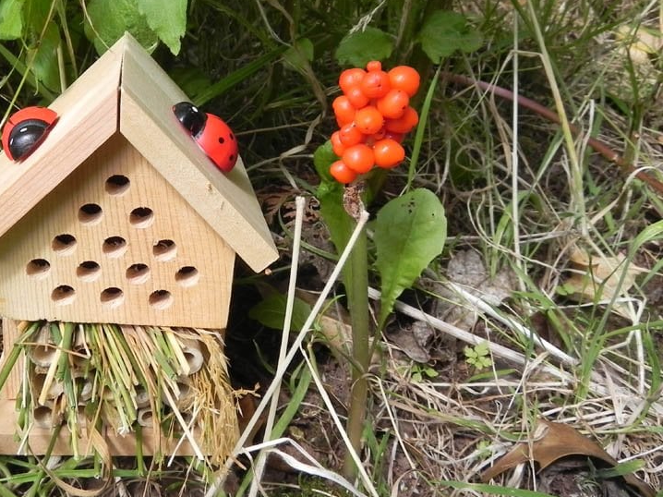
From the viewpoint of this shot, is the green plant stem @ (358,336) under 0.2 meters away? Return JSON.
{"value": false}

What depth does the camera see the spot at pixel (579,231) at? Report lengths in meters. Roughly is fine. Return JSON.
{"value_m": 0.55}

